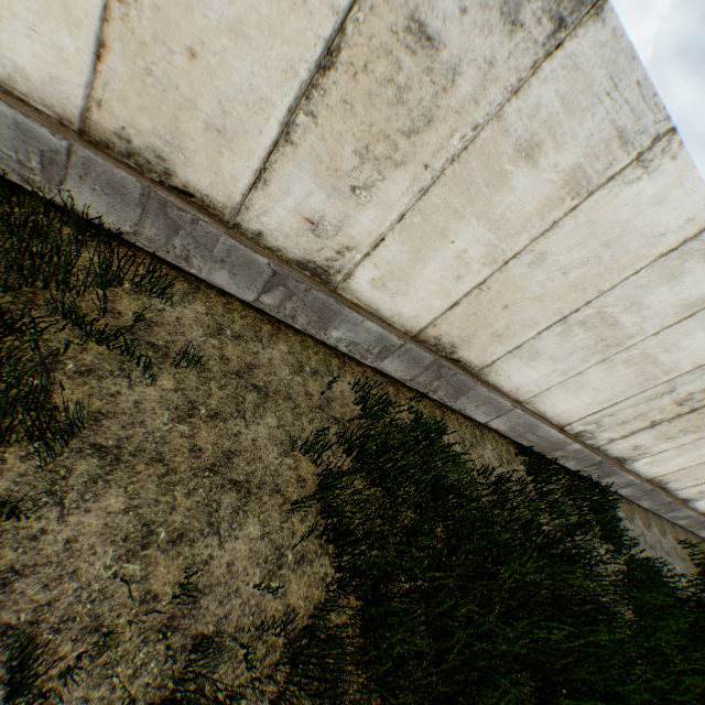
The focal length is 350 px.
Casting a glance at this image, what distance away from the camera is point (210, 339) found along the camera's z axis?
11.7 feet

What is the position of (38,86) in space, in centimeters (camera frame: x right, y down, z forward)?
(-228, -193, 255)

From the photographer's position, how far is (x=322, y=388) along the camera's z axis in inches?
165

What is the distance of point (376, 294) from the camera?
3.97 meters

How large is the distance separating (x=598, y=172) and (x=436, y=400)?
144 inches

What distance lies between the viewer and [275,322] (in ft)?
14.2

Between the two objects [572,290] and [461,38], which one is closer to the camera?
[461,38]

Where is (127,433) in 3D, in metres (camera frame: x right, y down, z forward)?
(-1.67, 0.60, 2.62)

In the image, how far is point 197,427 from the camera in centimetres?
298

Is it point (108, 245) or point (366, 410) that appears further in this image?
point (366, 410)

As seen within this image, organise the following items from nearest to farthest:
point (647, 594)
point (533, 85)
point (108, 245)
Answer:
point (533, 85), point (108, 245), point (647, 594)

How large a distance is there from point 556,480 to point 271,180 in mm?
6979

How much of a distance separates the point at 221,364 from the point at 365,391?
1931mm

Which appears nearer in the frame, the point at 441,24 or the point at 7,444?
the point at 7,444

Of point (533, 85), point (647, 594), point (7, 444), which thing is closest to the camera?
point (7, 444)

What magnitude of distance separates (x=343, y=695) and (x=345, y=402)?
259cm

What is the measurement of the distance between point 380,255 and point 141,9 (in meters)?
2.44

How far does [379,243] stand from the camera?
3.51m

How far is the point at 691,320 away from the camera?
432 centimetres

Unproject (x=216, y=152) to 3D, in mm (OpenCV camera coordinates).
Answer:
(-1113, -1636, 2885)

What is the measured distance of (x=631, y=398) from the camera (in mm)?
5523

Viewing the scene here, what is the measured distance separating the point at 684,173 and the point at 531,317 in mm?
1801

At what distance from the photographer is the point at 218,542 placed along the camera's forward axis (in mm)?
2598
